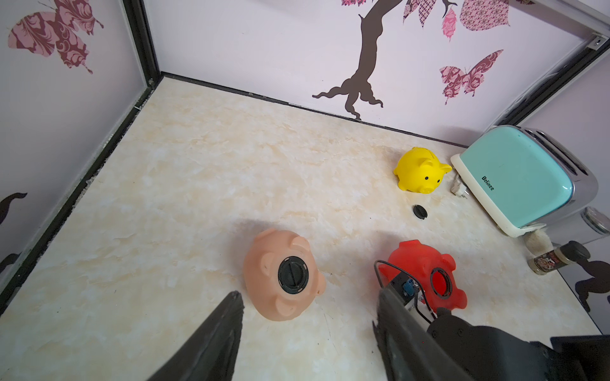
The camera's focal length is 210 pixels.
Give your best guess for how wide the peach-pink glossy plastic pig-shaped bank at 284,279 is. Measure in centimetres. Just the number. 9.7
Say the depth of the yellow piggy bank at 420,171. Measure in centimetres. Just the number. 52.4
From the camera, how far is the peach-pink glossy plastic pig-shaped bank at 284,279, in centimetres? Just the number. 27.7
